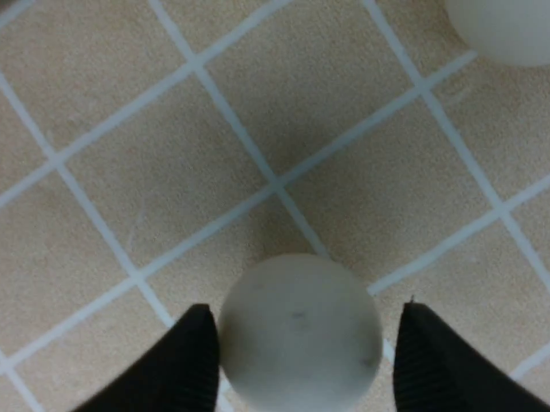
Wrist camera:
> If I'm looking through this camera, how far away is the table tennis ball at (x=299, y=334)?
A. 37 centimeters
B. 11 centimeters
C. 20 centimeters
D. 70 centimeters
B
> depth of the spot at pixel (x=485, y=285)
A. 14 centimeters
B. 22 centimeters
A
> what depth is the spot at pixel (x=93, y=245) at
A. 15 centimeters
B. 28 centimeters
A
